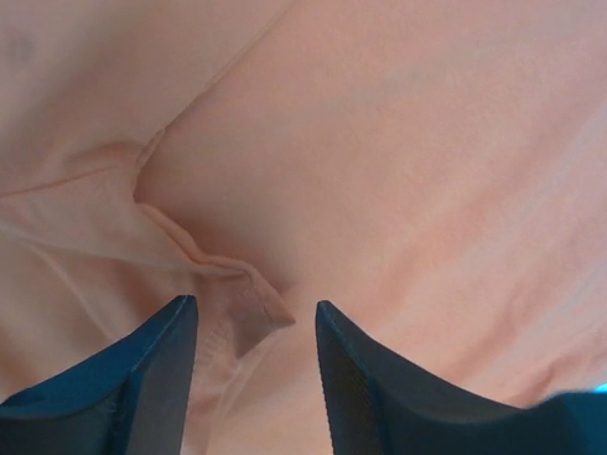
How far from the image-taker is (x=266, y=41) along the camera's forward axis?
0.423 ft

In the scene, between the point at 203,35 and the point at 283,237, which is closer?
the point at 203,35

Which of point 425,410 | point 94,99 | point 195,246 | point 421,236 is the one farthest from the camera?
point 421,236

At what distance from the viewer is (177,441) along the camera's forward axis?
114mm

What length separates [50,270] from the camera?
0.465 feet

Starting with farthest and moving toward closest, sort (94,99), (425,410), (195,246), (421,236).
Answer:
(421,236) → (195,246) → (94,99) → (425,410)

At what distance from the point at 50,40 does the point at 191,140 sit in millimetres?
43

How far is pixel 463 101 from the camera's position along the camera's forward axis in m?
0.152

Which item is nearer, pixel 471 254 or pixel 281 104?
pixel 281 104

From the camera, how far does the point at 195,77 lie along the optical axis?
128mm

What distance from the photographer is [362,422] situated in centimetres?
7.9

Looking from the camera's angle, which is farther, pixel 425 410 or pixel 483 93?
pixel 483 93

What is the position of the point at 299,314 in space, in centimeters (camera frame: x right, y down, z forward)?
(-0.2, 3.1, 17.3)

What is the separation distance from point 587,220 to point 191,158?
0.477 ft

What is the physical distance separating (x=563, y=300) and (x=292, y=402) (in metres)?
0.116

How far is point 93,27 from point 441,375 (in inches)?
7.12

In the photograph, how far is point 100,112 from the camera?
12.5cm

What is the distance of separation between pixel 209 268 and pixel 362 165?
0.187ft

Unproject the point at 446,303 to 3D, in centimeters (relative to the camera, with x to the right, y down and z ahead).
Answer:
(5.4, 2.9, 18.9)

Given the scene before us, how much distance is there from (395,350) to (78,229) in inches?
4.99

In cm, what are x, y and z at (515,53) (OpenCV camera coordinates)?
(6.2, -5.0, 14.9)

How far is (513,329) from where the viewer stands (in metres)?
0.205

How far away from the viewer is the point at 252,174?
0.475 ft
